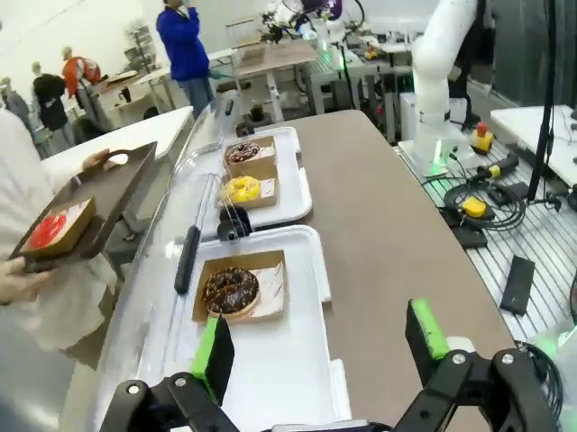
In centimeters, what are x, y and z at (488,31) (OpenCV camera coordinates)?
(161.9, -153.7, 196.8)

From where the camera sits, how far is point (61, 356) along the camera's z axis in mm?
1480

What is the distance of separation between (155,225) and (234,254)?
0.176m

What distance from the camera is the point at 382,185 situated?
689 millimetres

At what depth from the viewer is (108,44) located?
3515 millimetres

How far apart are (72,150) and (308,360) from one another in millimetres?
1785

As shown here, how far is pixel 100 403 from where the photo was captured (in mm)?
232

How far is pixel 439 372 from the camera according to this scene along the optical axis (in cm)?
8.3

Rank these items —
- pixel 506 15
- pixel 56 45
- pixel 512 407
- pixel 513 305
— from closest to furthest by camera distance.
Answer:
pixel 512 407 < pixel 513 305 < pixel 506 15 < pixel 56 45

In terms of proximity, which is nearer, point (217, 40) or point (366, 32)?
point (366, 32)

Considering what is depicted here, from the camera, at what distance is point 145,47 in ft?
12.171

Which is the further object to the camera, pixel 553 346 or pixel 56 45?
pixel 56 45

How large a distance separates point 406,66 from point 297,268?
7.569 ft

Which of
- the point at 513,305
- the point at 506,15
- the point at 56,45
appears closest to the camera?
the point at 513,305

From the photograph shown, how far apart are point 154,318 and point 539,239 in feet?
2.742

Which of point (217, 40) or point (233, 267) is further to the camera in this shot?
point (217, 40)

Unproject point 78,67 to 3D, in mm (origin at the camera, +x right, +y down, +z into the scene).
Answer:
(-2782, -2037, 3383)

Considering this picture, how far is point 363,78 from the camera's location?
281.6 centimetres

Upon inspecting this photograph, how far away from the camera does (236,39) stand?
312.1 centimetres

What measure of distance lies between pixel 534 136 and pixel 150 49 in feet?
14.596

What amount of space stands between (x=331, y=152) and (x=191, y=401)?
81.4cm

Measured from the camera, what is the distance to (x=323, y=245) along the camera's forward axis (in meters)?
0.586

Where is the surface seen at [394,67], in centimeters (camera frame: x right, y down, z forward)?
(79.0, -113.5, 215.8)
